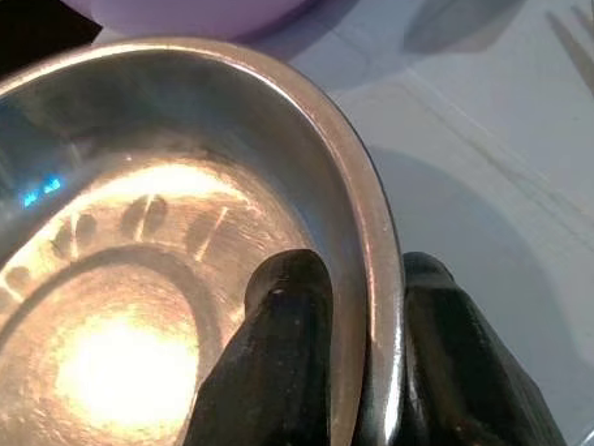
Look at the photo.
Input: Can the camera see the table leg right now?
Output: nope
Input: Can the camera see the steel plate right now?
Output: yep
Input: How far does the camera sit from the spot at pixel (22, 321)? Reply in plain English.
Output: Somewhere near 0.15 m.
